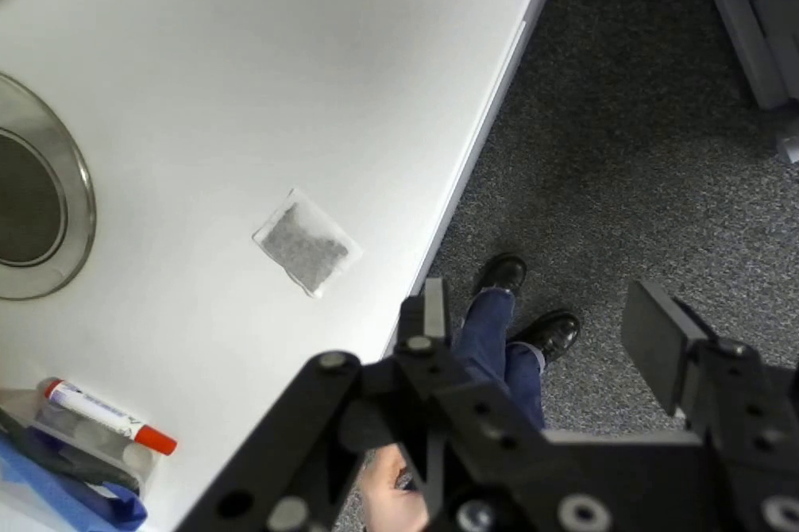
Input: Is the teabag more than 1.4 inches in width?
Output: yes
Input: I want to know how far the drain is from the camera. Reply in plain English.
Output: Approximately 20.7 inches.
